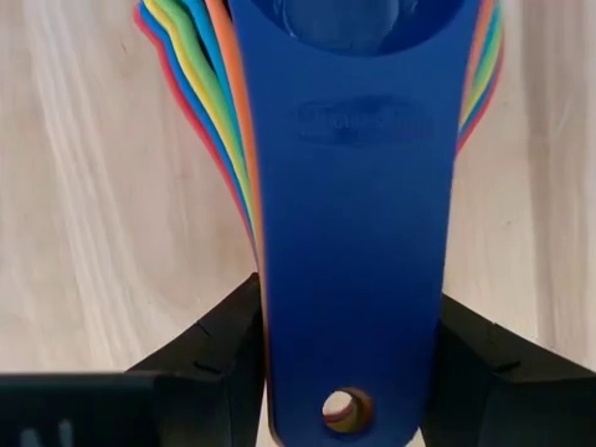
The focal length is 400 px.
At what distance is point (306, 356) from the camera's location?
0.079 m

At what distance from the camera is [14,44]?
0.502 ft

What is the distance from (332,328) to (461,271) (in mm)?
105

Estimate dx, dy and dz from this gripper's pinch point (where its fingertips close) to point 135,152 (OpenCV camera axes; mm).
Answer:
(-73, -48, 48)

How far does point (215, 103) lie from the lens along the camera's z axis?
0.284 ft

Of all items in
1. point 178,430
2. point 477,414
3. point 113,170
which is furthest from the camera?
point 113,170

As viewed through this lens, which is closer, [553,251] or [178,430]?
[178,430]

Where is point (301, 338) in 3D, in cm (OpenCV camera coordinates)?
(0.1, 2.2, 7.8)

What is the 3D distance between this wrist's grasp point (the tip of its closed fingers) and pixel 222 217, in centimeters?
6.8

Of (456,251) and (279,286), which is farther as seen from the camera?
(456,251)

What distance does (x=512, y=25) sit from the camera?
15.5 cm

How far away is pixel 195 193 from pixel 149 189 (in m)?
0.018

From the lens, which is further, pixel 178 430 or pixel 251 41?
pixel 251 41

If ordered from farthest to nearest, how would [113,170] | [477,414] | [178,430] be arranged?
[113,170] > [477,414] > [178,430]

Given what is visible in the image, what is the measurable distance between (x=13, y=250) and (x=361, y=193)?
0.155 meters

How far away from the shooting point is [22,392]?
34 mm

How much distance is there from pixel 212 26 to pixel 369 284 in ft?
0.197

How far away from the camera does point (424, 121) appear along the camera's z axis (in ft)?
0.235

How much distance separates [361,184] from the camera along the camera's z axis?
0.239 feet

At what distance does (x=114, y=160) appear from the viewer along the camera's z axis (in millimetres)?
158

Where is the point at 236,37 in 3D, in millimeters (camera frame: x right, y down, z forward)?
(-10, -32, 69)

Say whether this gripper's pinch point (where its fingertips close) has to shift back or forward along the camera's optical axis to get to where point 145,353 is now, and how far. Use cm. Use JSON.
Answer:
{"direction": "forward", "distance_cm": 5.6}

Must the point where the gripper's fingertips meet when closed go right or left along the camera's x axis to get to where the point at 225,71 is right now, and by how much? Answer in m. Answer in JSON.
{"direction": "left", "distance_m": 0.024}

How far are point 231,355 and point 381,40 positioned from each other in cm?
5.9

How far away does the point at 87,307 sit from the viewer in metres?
0.163

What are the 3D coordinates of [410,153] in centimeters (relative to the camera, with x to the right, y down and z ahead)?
(2.0, -1.3, 7.2)

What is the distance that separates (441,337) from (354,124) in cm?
4.2
